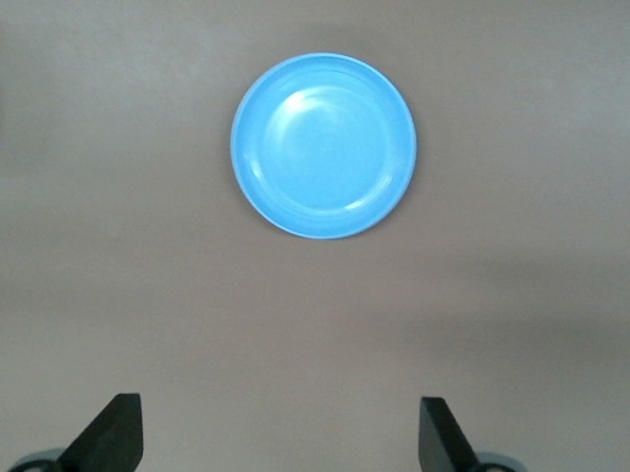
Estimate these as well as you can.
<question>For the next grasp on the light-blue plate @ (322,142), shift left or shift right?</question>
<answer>right</answer>
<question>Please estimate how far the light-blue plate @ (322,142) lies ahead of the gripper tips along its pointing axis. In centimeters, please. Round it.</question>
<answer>38 cm</answer>
